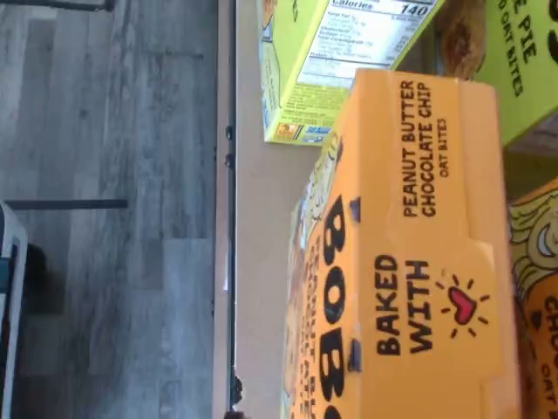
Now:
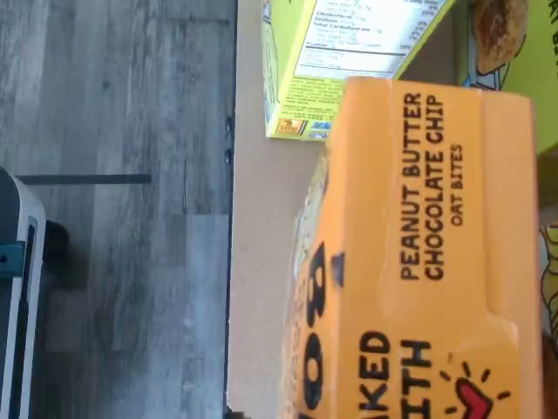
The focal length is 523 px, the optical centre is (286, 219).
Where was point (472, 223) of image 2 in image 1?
[455, 175]
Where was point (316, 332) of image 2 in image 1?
[337, 264]
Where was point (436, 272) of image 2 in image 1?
[430, 211]
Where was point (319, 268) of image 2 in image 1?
[337, 215]
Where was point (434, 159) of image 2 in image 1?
[425, 129]
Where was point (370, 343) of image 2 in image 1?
[382, 263]
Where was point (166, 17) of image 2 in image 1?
[143, 50]
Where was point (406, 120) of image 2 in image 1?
[403, 100]
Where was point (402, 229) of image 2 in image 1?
[403, 179]
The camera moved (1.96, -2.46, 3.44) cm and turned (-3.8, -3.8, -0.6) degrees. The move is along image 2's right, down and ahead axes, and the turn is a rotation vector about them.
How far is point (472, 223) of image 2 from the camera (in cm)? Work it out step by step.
In image 1: (455, 175)
Lens distortion: small
With the camera's turn undone = (455, 175) rotated by (3.8, 3.8, 0.6) degrees = (496, 140)
Disparity in y = 140 - 223 = -83 px
Pixels from centre = 140 - 219 = -79 px
Depth = (focal length × move down - pixels from centre × move ahead) / disparity = (523 × (-2.46) - (-79) × 3.44) / (-83) = (-1286.58 - (-271.76)) / (-83) = -1014.82 / (-83) = 12.2 cm
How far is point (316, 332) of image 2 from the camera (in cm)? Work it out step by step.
In image 1: (337, 264)
Lens distortion: small
With the camera's turn undone = (337, 264) rotated by (3.8, 3.8, 0.6) degrees = (372, 230)
Disparity in y = 230 - 332 = -102 px
Pixels from centre = 230 - 219 = 11 px
Depth = (focal length × move down - pixels from centre × move ahead) / disparity = (523 × (-2.46) - 11 × 3.44) / (-102) = (-1286.58 - 37.84) / (-102) = -1324.42 / (-102) = 13.0 cm
